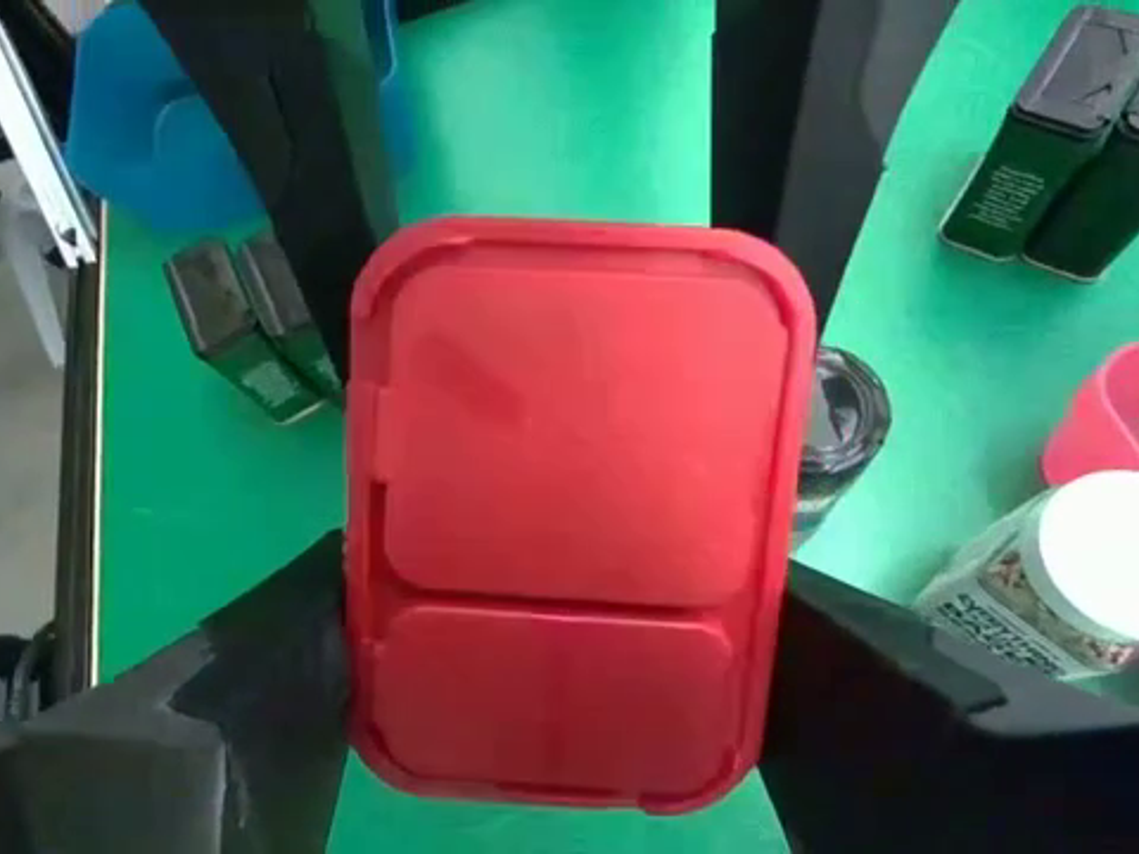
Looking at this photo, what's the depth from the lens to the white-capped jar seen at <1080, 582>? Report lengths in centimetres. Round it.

Estimated at 20 centimetres.

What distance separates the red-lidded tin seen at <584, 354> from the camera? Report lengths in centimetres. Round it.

The camera is 8 centimetres from the red-lidded tin seen at <584, 354>.

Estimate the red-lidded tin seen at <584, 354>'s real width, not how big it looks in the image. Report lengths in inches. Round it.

Looks like 2 inches.

